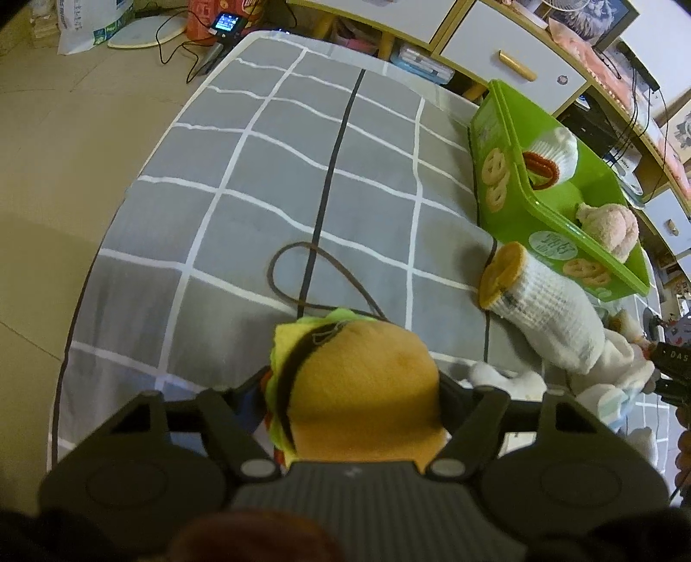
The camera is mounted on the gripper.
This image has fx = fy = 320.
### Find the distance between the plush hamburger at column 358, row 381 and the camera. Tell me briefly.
Estimated at 11.1 centimetres.

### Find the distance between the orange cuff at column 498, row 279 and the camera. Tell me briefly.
Estimated at 21.5 centimetres.

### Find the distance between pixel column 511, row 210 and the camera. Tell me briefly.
Estimated at 23.3 centimetres.

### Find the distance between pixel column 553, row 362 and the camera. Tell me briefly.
Estimated at 21.0 centimetres.

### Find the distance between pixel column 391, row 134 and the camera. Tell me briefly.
Estimated at 26.6 centimetres.

